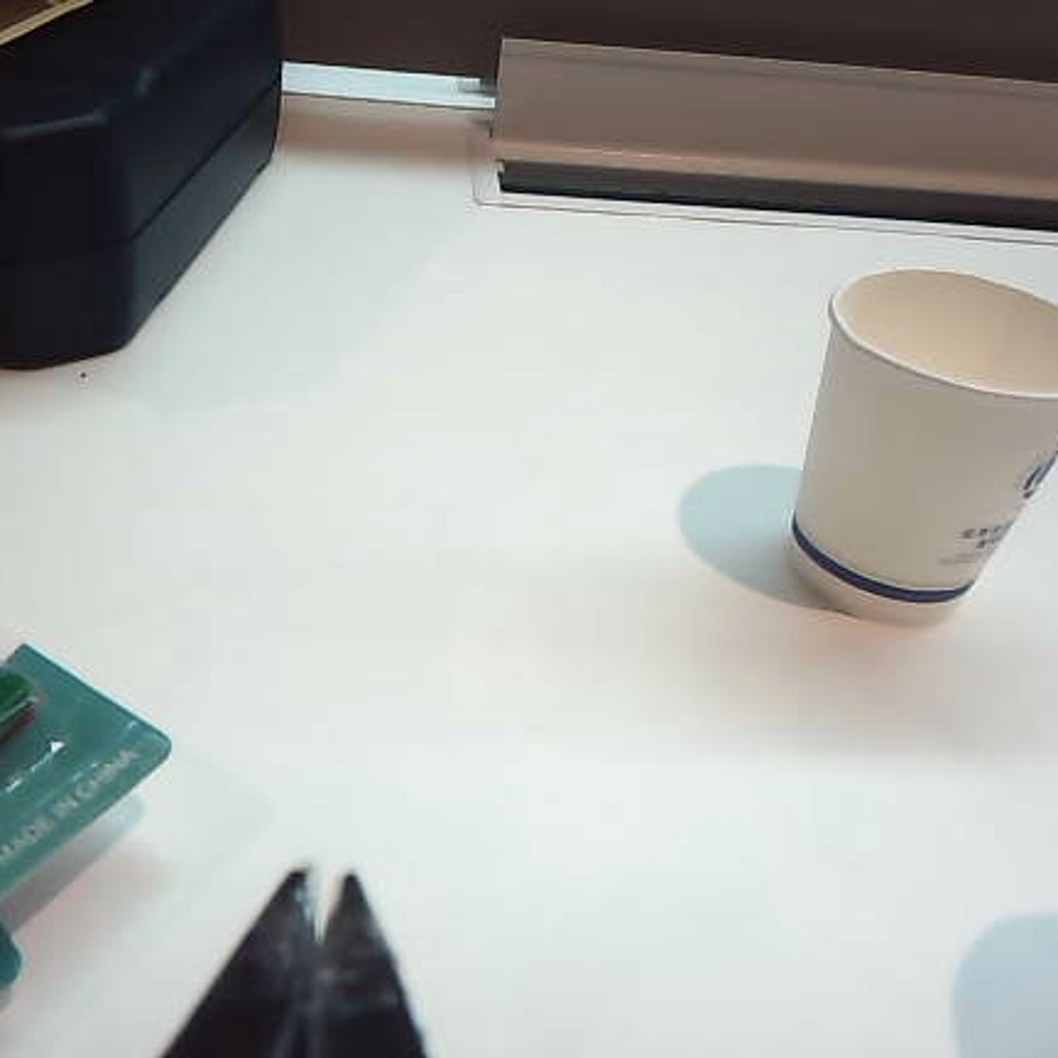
What's your best estimate of how long the paper cup @ (887,513) is (cm)? Tell me briefly.
Best guess, 10.1 centimetres.
